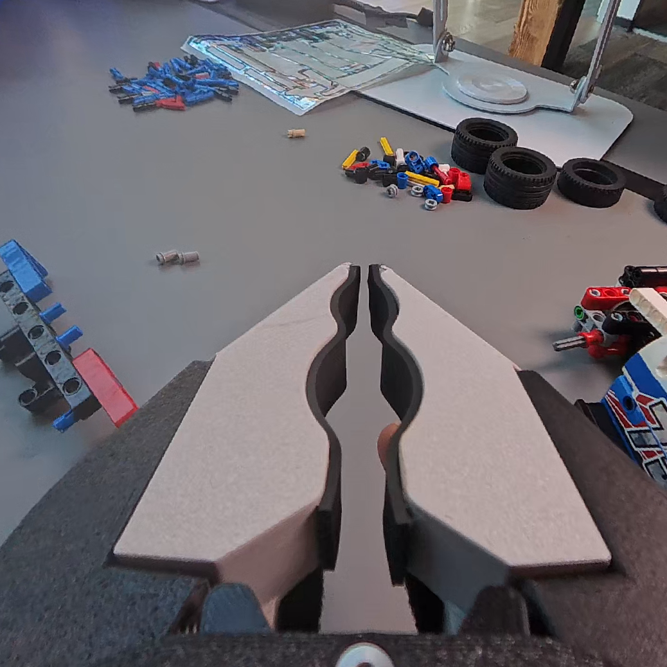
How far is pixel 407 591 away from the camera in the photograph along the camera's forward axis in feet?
0.539

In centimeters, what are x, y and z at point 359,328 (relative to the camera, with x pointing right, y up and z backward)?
(1.4, 0.3, -24.1)

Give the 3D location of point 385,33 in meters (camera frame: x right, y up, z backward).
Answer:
(0.059, 0.325, -0.546)

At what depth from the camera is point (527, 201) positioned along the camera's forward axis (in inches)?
12.45

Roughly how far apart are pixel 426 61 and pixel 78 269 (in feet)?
1.249

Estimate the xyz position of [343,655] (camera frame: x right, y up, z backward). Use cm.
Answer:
(0.1, -3.2, -5.3)

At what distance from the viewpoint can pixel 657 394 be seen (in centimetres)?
17.9

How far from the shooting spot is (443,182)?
1.084 ft

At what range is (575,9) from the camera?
171.0 centimetres

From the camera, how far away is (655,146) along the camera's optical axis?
39.8 cm

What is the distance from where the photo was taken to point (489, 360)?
3.78 inches

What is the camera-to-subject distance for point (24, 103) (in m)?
0.375

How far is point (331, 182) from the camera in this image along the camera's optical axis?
0.331m
